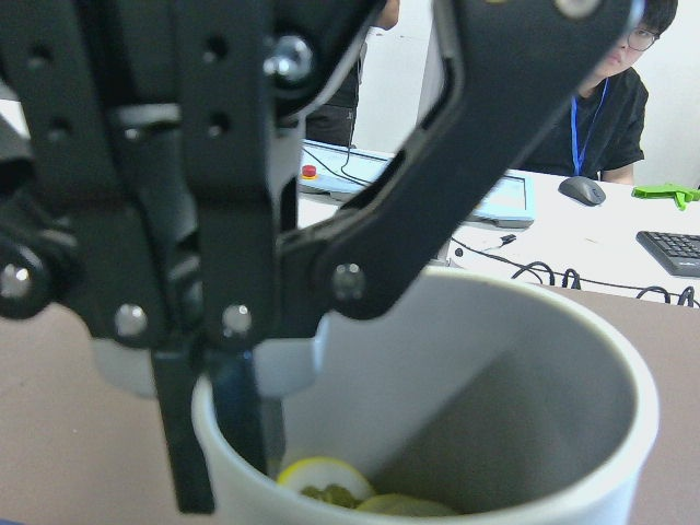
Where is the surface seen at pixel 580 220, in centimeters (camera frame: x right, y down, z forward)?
(46.6, -8.2, 103.1)

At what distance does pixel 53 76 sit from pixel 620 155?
161.5 centimetres

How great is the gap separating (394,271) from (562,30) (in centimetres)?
4.2

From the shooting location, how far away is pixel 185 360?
87 millimetres

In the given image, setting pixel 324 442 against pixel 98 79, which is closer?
pixel 98 79

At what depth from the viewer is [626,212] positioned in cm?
108.6

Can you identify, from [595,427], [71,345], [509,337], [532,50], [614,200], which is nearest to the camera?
[532,50]

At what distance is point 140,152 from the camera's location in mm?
79

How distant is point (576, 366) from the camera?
0.117 meters

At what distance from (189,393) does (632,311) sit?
2.036 feet

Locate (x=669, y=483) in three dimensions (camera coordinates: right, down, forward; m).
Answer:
(0.251, 0.176, 0.396)

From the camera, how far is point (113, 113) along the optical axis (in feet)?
0.240

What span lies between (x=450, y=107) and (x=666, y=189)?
1.325 meters

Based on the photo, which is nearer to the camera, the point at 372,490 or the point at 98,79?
the point at 98,79

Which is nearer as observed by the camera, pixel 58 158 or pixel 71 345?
pixel 58 158

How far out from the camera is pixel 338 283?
0.281 ft

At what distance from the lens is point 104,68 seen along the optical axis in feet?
0.232

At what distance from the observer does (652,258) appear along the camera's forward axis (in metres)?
0.919

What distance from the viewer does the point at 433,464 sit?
0.152 m

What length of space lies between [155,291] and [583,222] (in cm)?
106.9

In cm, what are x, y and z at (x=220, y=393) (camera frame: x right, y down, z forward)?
(-2.4, 2.4, 9.2)

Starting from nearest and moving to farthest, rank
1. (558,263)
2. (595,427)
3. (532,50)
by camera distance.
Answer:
(532,50) < (595,427) < (558,263)
